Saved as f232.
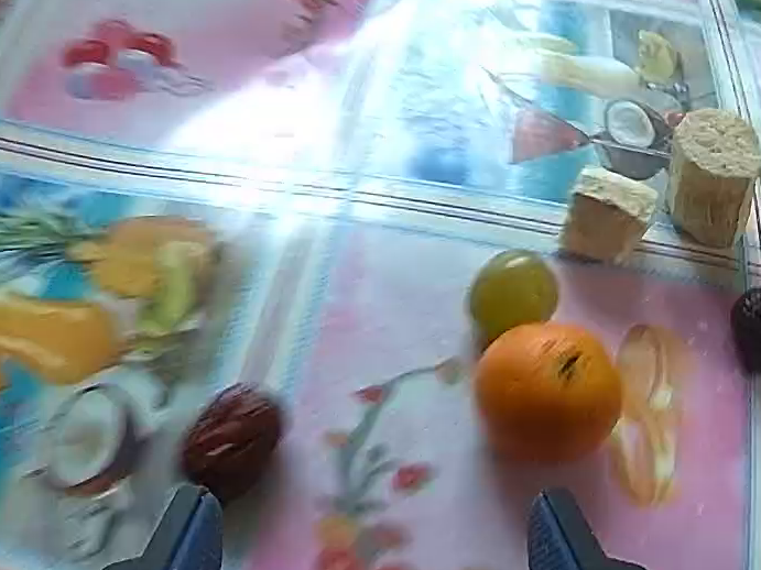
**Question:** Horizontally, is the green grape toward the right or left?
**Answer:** right

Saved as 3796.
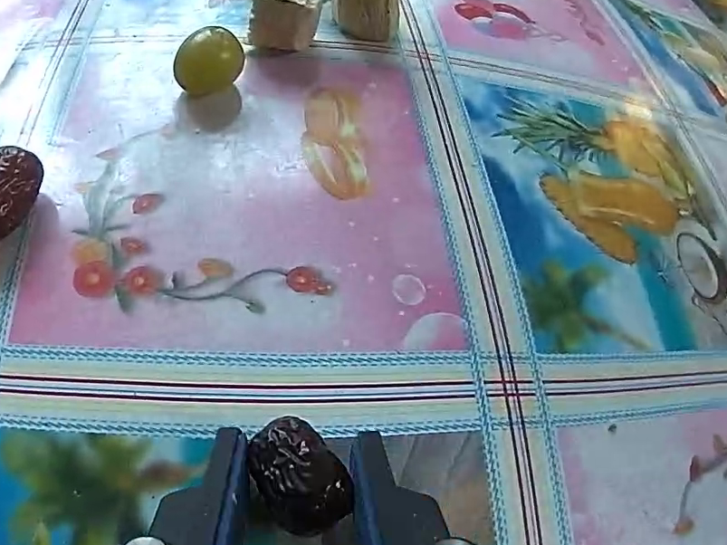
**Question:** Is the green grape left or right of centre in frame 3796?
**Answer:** left

